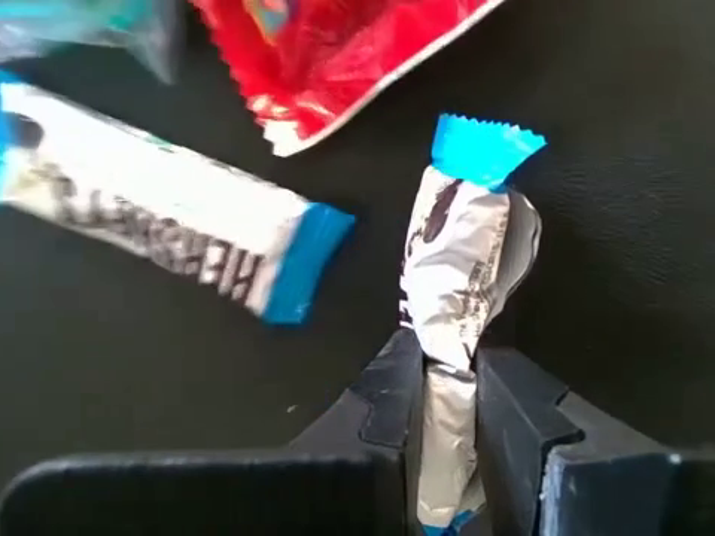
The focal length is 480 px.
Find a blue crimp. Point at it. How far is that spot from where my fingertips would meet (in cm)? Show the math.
Where the fingertips would meet: at (452, 350), depth ≈ 10.9 cm
Blue crimp: at (484, 149), depth ≈ 9.8 cm
Ahead = object depth - fingertip depth = 9.8 - 10.9 = -1.1 cm
Right of the fingertips ≈ 0.5 cm
Down from the fingertips ≈ -4.2 cm
Total distance = √(ahead² + right² + down²) = √((-1.1)² + 0.5² + (-4.2)²) = 4.4 cm
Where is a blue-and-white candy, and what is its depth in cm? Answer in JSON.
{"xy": [464, 255], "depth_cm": 9.5}
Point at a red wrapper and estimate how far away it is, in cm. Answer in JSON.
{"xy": [337, 52], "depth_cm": 10.0}
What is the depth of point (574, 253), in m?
0.116
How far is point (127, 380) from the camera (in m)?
0.133
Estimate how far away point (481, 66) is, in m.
0.108
